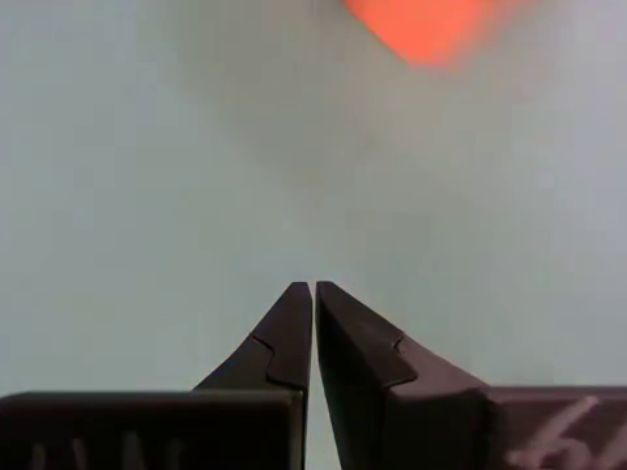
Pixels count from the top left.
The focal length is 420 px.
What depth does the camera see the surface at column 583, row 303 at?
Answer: It's roughly 18.8 cm from the lens.
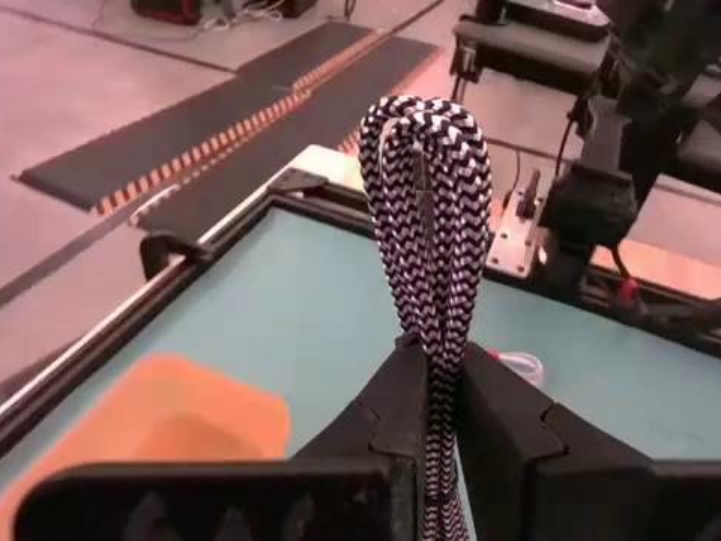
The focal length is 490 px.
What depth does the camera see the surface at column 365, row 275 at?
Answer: It's roughly 54.6 cm from the lens.
